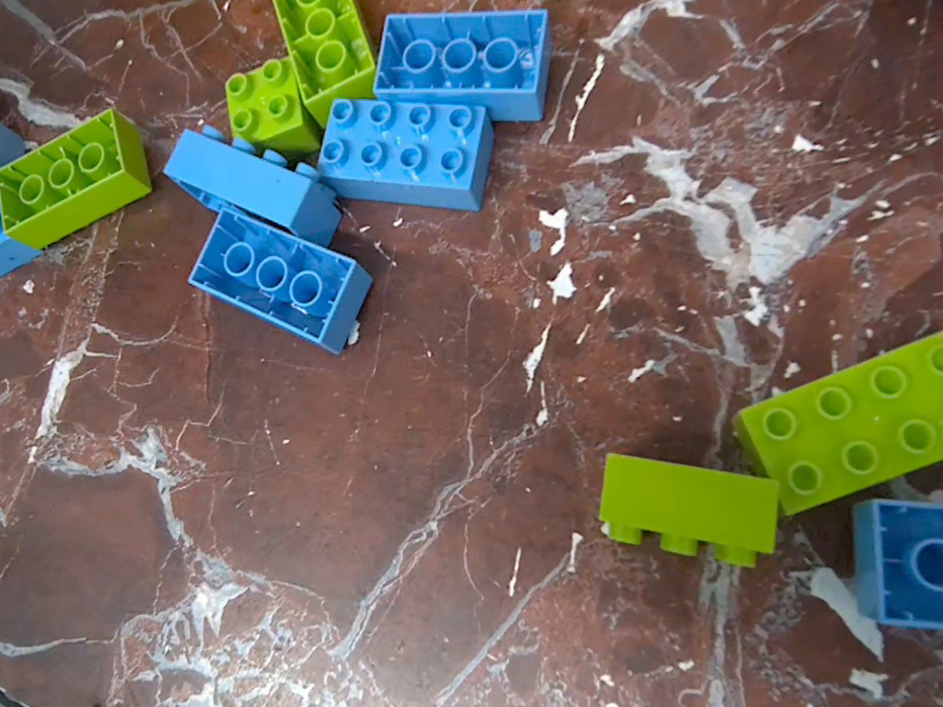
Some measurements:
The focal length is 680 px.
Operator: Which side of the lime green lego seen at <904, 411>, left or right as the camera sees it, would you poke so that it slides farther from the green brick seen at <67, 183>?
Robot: left
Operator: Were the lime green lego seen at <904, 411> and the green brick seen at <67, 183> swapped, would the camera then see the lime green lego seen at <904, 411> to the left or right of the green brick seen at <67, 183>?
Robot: left
